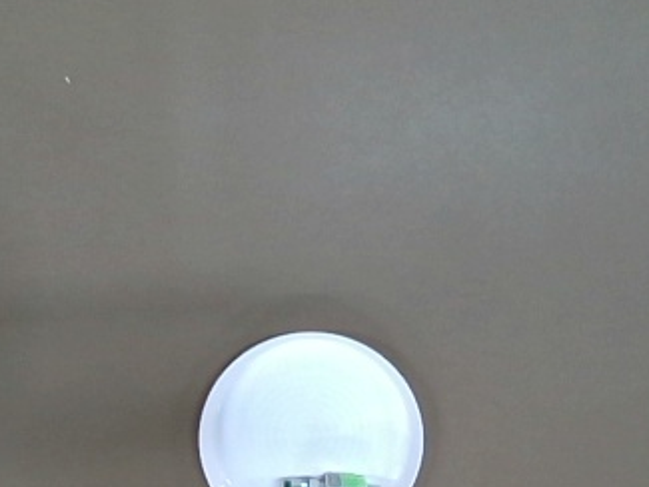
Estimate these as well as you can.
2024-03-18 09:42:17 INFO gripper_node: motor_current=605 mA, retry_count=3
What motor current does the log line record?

The log line records a motor current of 605 mA.

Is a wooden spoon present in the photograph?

No, there is none.

Work out how far the point at (406, 48) is from the camera's viewpoint.

approximately 62.2 centimetres

Please tell me the depth of the point at (308, 408) as seen from the camera.

approximately 63.4 centimetres

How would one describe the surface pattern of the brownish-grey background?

Plain, without any bold pattern.

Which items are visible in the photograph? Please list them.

A round plate, a partly visible grey-and-green object, and a tiny pale speck.

